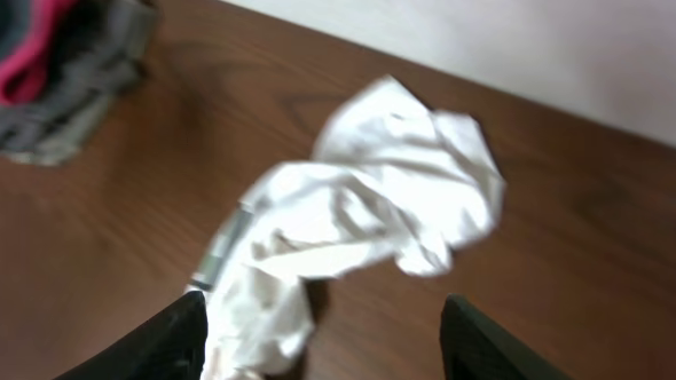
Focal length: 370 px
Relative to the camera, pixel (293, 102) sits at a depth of 44.6 centimetres.
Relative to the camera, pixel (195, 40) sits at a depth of 49.0 centimetres.
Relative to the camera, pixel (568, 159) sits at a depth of 38.8 centimetres.
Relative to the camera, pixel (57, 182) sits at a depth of 45.7 centimetres.
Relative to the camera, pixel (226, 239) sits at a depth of 33.2 centimetres.
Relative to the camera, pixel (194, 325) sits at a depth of 8.5 centimetres.
